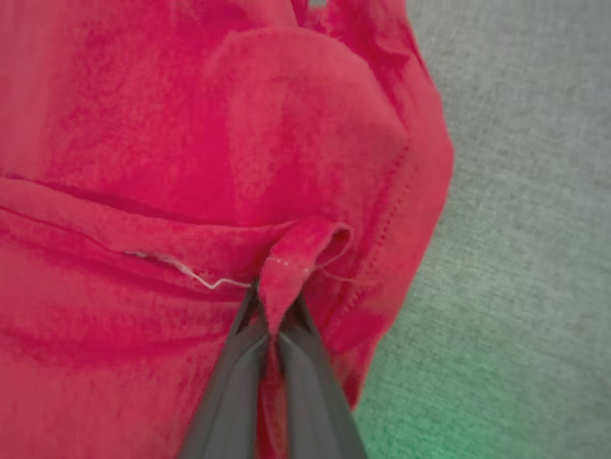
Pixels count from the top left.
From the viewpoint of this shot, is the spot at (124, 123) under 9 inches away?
Yes
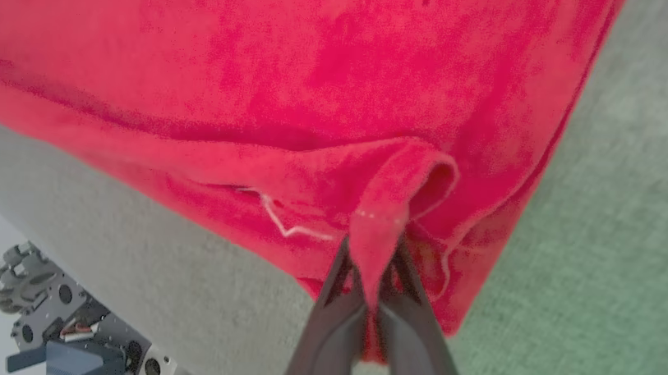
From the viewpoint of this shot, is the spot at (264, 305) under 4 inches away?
No
